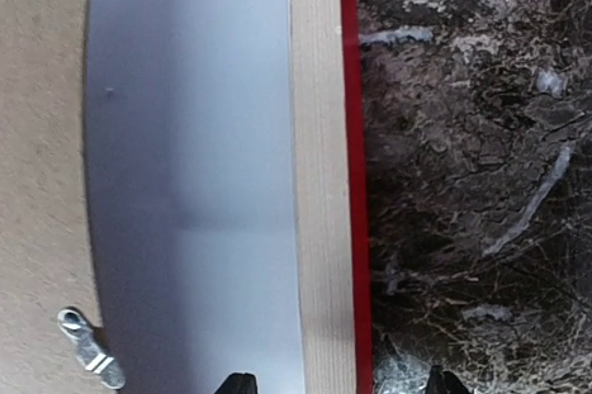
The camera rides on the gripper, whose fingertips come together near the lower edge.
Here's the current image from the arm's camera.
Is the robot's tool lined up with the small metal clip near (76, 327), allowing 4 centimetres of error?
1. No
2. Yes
1

